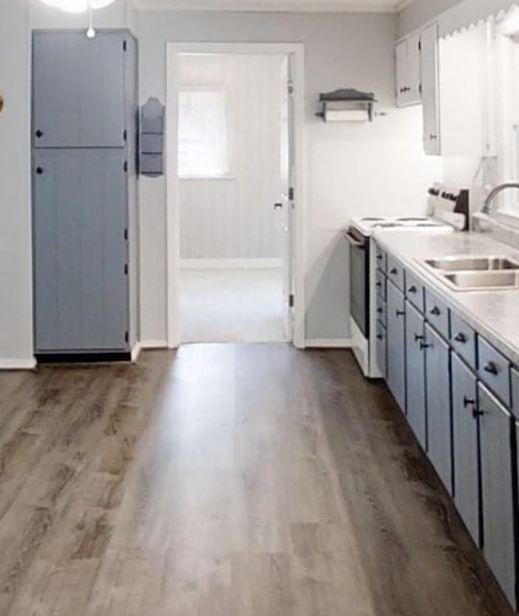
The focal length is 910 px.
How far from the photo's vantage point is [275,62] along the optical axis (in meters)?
10.0

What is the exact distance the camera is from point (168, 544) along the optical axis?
3217mm

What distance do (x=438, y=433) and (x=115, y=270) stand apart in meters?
2.98

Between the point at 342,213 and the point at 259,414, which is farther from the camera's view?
the point at 342,213

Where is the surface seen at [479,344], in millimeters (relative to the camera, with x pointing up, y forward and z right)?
(-109, 2744, 667)

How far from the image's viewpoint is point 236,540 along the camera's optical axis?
3246mm

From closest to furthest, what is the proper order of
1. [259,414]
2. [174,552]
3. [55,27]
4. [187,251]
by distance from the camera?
[174,552] < [259,414] < [55,27] < [187,251]

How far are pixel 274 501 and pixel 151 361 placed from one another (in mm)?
2563

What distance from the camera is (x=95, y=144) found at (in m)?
5.77

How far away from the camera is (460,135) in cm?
505

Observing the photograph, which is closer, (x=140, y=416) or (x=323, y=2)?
(x=140, y=416)

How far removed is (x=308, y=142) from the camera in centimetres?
626

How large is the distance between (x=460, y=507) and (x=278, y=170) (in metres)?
7.53

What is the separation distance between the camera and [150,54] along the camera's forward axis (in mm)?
6150

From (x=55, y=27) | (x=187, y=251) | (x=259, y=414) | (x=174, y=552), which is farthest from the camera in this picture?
(x=187, y=251)

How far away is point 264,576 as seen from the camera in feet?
9.75

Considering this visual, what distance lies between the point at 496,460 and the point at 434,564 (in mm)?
639

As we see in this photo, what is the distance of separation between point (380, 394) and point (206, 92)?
5961mm

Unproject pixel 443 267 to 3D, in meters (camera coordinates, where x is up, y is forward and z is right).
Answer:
(0.18, 3.94, 0.80)

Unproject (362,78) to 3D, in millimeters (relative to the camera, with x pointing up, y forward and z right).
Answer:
(1592, 6226, 713)

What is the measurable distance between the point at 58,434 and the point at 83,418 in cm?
27

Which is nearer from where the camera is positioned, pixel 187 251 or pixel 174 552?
pixel 174 552

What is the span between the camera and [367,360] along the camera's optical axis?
5.41 meters
